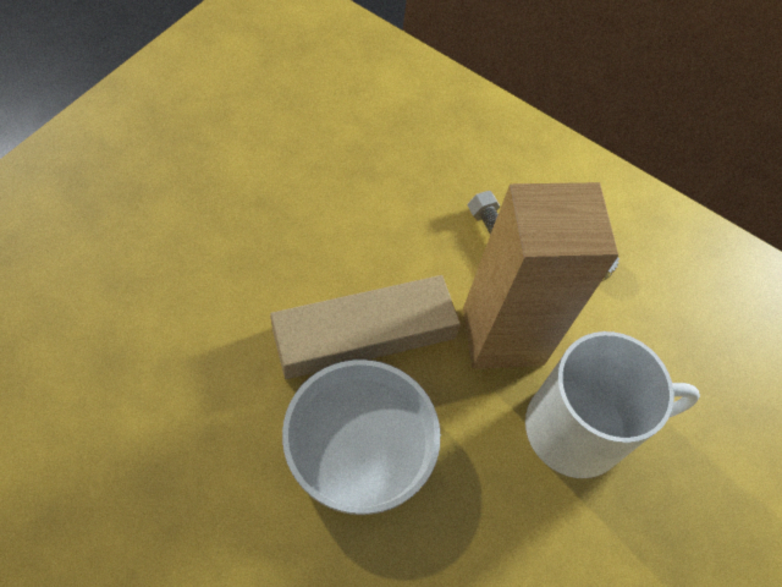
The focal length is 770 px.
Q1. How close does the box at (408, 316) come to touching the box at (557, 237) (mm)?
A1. 11 millimeters

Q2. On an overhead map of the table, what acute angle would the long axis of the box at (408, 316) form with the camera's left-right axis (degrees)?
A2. 17°

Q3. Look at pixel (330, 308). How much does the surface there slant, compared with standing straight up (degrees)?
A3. 90°

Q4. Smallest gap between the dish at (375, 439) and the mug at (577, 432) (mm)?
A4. 76 millimeters

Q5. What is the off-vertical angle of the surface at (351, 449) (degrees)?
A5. 90°

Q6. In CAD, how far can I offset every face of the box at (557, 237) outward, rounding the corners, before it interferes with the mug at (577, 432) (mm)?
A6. 16 millimeters

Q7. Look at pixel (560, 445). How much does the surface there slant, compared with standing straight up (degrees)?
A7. 0°

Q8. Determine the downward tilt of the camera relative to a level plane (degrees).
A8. 61°

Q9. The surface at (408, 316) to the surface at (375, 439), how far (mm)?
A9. 104 millimeters

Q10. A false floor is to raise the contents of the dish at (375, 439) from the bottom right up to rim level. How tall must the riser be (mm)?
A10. 19 millimeters

